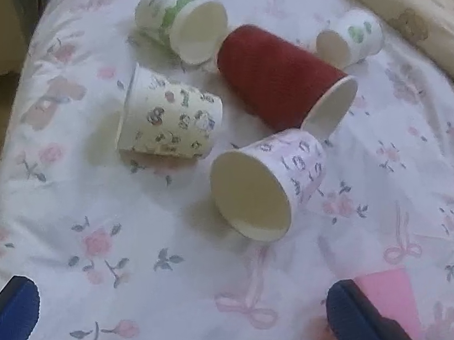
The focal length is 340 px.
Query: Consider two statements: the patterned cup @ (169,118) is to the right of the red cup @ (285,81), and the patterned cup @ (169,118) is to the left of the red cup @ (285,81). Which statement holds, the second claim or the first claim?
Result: the second claim
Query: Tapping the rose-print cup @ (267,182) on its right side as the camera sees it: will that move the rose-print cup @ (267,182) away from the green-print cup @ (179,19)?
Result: no
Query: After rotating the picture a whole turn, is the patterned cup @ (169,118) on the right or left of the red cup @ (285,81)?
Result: left
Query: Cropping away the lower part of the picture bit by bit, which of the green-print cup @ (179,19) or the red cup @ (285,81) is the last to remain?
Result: the green-print cup
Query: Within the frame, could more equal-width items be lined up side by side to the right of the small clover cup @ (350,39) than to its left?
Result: no
